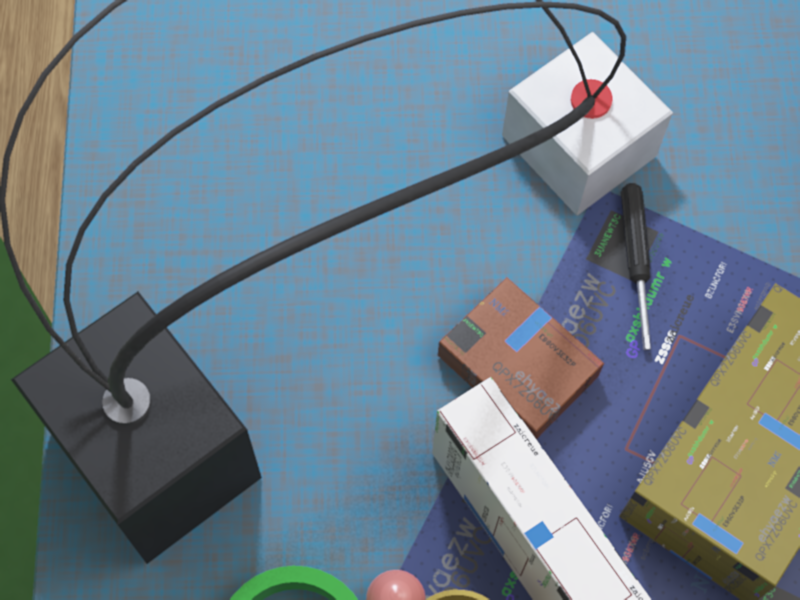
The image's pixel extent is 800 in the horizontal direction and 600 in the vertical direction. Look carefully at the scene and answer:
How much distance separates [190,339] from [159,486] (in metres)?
0.174

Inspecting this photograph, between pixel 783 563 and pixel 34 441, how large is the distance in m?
1.007

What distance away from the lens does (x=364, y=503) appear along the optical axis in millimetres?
928

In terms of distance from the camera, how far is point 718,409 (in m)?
0.884

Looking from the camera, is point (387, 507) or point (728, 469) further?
point (387, 507)

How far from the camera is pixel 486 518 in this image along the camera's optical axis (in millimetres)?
895

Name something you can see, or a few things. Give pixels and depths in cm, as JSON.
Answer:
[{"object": "box", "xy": [521, 355], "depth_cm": 93.6}]

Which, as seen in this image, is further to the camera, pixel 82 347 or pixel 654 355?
pixel 654 355

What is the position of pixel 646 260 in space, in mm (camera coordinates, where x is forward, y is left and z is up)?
(978, -170, 27)

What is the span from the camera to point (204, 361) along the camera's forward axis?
965 mm

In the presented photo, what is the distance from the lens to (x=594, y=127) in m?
0.961

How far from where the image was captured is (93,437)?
827 mm

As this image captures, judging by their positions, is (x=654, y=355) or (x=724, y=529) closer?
(x=724, y=529)

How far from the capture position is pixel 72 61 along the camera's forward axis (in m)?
1.054

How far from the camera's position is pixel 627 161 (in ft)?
3.236

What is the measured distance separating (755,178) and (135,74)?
460 millimetres

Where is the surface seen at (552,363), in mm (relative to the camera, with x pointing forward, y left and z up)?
(934, -101, -42)

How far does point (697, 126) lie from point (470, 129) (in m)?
0.166
